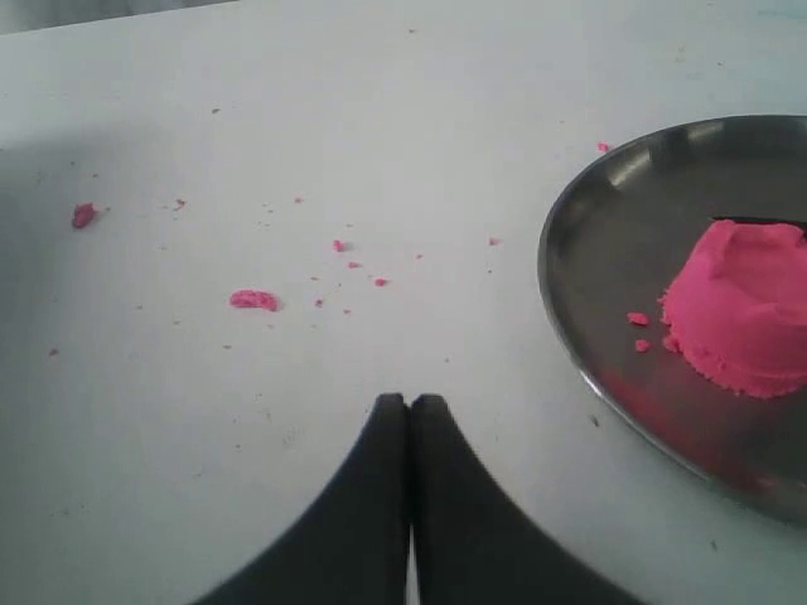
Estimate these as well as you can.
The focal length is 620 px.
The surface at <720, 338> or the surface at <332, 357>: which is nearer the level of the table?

the surface at <332, 357>

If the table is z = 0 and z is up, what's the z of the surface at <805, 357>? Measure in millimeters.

21 millimetres

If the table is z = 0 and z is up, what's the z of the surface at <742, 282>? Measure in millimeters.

35 millimetres

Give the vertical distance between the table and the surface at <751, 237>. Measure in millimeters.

36 millimetres

